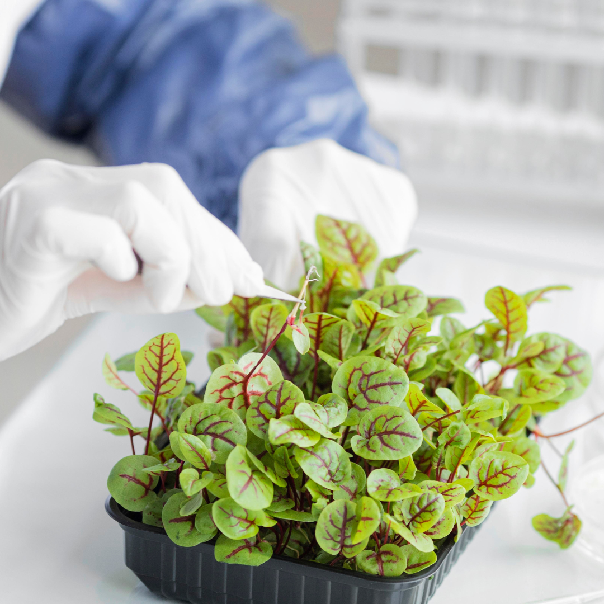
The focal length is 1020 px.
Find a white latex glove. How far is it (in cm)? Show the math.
Position in the image: (314, 193)
Edge pixels: (240, 215), (414, 190)
Size in the image = √((414 - 240)² + (215 - 190)²) = 176 px
Real size ≈ 9.9 cm
Depth = focal length × real size / size in the image = 1020 × 9.9 / 176 = 57.4 cm
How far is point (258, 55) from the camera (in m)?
0.774
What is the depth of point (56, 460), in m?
0.463
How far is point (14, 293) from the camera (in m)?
0.387
